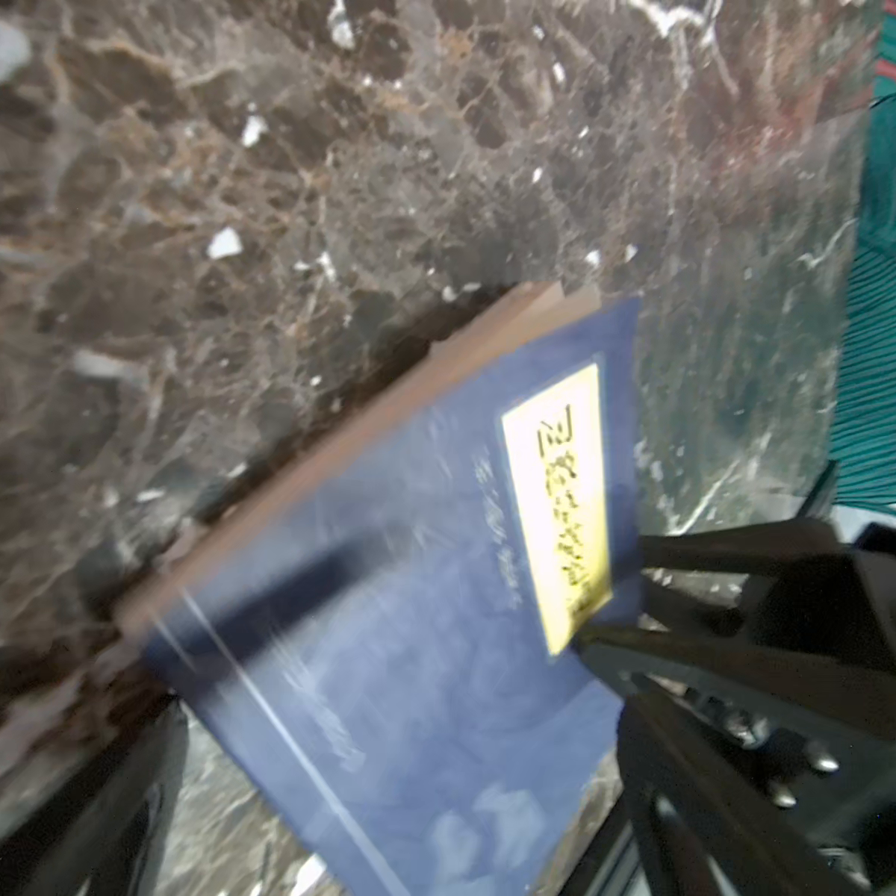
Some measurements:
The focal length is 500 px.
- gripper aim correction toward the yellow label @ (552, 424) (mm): right by 45; up by 27
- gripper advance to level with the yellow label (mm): 64
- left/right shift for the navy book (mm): left by 5
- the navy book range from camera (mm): 120
